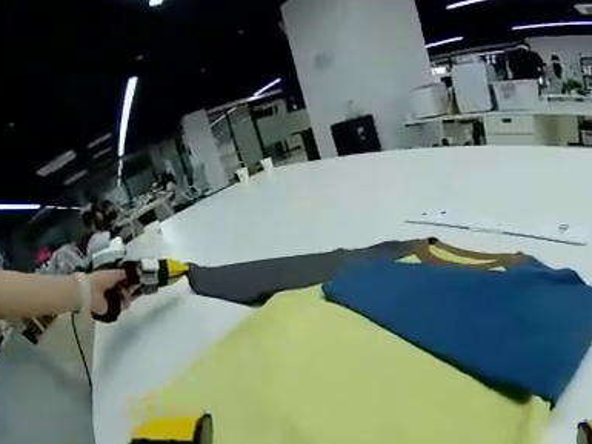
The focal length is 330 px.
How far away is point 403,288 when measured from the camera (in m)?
0.32

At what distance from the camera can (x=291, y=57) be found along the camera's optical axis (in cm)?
334.7

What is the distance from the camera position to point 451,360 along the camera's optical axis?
0.21 m

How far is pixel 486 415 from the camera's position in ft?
0.50

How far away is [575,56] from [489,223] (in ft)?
20.29

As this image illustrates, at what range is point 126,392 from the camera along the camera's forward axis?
0.34m

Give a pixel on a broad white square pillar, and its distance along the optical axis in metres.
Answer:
(335, 59), 2.858 metres

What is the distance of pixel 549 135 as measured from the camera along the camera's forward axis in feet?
6.12

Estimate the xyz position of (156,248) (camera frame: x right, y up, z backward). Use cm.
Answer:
(-51.0, -7.4, -109.0)

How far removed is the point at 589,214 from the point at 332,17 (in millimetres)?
3093

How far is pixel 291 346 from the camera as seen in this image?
30.7cm

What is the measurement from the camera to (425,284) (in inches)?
12.17

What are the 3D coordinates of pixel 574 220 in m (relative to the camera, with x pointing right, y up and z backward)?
(0.368, 0.016, -0.318)

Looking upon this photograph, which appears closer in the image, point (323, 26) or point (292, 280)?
point (292, 280)

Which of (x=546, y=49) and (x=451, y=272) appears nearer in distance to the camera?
(x=451, y=272)

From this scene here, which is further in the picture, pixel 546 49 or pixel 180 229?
pixel 546 49

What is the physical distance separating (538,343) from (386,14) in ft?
11.08

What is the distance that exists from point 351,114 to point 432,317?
9.653ft
